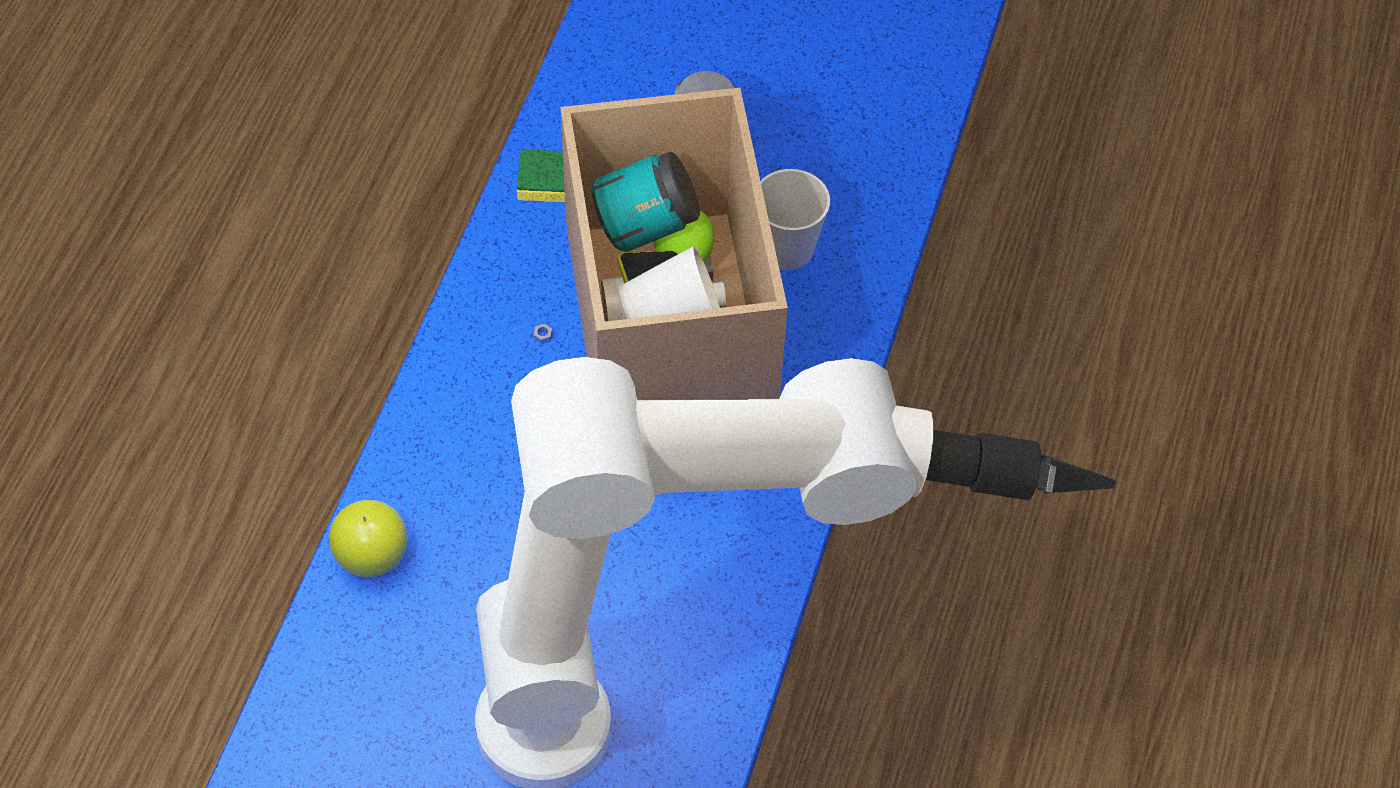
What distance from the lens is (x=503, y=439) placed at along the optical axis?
259.5 centimetres

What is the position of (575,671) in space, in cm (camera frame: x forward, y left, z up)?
(220.0, 11.7, -26.1)

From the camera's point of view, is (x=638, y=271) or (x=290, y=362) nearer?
(x=638, y=271)

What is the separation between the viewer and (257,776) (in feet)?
7.784

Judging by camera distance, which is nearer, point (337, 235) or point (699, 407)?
point (699, 407)

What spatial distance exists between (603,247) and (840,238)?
0.915 feet

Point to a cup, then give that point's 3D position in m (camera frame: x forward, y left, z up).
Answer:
(795, 214), at (2.737, -0.112, 0.210)

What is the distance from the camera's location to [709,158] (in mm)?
2672

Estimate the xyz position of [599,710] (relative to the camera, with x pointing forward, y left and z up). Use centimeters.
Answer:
(238.1, 10.2, -32.2)

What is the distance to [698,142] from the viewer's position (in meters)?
2.644

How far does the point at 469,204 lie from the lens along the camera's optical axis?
11.976 ft

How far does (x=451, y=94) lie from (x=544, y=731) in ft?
5.528

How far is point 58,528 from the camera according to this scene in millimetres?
3325

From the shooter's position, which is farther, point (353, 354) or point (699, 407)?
point (353, 354)

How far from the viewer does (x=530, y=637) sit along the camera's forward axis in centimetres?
215.3

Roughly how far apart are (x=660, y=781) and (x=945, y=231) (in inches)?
58.21

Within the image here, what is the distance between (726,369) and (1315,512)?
1.237m

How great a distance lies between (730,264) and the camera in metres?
2.727
